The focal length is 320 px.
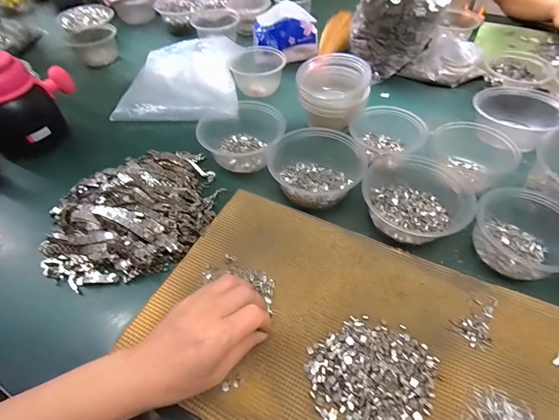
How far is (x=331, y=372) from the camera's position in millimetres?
311

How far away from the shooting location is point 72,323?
1.226 feet

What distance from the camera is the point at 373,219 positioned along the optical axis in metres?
0.429

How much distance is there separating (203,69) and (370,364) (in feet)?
1.964

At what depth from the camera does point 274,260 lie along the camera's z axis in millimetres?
397

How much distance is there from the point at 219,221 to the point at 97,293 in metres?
0.170

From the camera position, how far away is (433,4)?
1.862 feet

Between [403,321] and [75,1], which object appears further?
[75,1]

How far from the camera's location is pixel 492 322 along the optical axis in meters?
0.341

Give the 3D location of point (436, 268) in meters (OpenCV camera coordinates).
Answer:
(0.194, 0.072, 0.392)

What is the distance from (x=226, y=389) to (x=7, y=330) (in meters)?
0.268

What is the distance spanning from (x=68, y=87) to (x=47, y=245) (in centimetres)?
28.5

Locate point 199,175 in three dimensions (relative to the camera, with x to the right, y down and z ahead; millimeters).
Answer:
(-127, -54, 504)

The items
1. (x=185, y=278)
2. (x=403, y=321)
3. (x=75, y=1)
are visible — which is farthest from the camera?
(x=75, y=1)

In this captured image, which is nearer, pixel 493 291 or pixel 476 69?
pixel 493 291

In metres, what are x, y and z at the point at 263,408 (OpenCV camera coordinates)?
(-0.015, 0.184, 0.295)

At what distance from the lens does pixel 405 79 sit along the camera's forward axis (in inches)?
26.47

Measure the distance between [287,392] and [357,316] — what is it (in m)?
0.107

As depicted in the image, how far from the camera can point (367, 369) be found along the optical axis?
0.997ft

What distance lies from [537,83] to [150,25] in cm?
86.4

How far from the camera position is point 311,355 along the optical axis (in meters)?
0.323

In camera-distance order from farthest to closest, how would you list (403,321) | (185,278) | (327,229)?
(327,229) > (185,278) > (403,321)

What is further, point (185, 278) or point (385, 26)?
point (385, 26)
